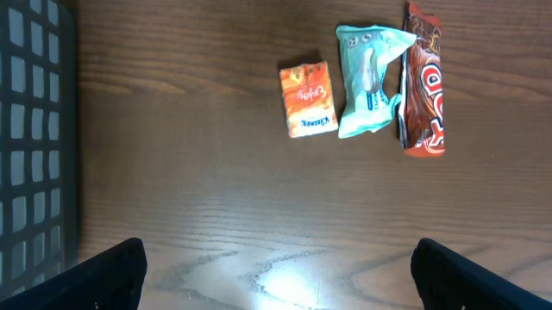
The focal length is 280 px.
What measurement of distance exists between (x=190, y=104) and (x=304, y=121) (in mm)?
132

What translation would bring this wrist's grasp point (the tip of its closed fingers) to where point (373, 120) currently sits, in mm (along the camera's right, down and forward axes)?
(99, -70, 195)

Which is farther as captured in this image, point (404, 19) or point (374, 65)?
point (404, 19)

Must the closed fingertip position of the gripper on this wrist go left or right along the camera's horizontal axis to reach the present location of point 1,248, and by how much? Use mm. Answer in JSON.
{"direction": "left", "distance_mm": 201}

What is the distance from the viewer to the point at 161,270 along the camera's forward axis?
12.67 inches

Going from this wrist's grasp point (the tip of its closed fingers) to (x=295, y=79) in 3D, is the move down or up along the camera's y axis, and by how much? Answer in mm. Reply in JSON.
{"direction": "up", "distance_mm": 114}

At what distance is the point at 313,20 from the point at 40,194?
1.061ft

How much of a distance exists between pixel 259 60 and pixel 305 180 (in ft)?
0.486

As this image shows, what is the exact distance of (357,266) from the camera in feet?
1.091

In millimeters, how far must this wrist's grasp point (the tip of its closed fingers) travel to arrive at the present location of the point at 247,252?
247

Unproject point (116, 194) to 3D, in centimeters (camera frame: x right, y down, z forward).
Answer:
(-18.6, 4.4, 31.7)

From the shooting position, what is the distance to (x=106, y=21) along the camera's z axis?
312 mm

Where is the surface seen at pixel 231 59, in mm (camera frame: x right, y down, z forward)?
(-54, -109, 319)

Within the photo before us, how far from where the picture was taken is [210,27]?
12.50 inches

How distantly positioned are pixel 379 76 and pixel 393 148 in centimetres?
8.9

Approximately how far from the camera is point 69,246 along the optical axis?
291mm

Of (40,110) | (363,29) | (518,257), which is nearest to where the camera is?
(40,110)

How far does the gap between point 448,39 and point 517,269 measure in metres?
0.295

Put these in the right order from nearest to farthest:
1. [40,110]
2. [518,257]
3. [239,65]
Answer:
[40,110], [239,65], [518,257]

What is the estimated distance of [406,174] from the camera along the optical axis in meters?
0.333

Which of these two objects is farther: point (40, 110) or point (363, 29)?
point (363, 29)

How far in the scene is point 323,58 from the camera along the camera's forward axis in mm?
324

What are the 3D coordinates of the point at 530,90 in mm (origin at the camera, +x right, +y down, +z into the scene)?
(306, -79, 337)

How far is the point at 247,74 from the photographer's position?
0.321 meters

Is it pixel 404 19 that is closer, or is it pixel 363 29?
pixel 363 29

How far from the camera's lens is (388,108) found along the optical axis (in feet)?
0.929

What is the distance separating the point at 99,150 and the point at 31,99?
0.311 ft
